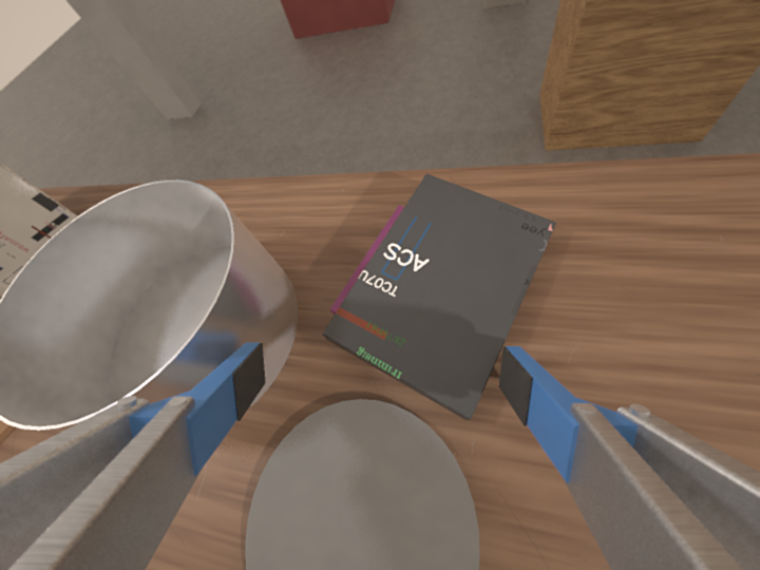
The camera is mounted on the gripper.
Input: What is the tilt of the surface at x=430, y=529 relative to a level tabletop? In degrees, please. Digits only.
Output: 0
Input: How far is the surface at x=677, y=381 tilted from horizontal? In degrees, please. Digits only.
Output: 0
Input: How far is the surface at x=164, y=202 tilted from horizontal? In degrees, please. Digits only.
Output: 90
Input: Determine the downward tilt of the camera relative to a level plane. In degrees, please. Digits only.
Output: 59
